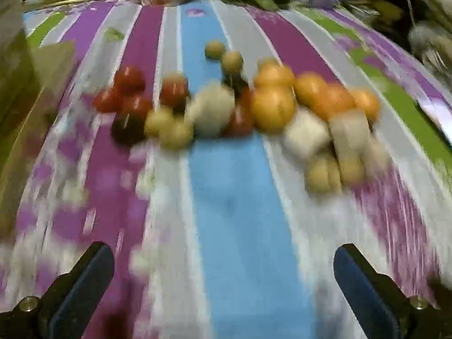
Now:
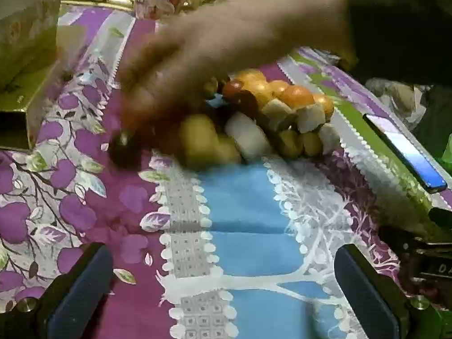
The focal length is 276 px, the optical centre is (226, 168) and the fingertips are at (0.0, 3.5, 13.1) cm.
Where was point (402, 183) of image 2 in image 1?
out of view
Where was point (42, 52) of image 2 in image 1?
[17, 97]
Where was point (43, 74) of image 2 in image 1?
[12, 139]
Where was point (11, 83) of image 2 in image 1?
out of view
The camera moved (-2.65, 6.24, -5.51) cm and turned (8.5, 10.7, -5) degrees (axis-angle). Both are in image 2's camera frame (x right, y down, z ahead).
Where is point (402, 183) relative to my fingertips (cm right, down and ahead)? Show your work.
Match in image 1: out of view, so can't triangulate
Depth ~ 27.2 cm
Right of the camera ~ 20.4 cm
Down from the camera ~ 1.7 cm
Offset = (right, down, depth) - fingertips = (20.4, 1.7, 27.2) - (0.0, 3.5, 13.1) = (20.4, -1.8, 14.1) cm
Is that point where the fingertips would close? no
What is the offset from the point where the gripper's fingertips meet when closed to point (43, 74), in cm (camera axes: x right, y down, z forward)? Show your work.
Match in image 1: (12, 139)
Lens distortion: too large to triangulate
Depth ~ 17.3 cm
Right of the camera ~ -14.5 cm
Down from the camera ~ -7.5 cm
Offset = (right, down, depth) - fingertips = (-14.5, -7.5, 17.3) - (0.0, 3.5, 13.1) = (-14.5, -11.0, 4.2) cm
Is that point where the fingertips would close? no
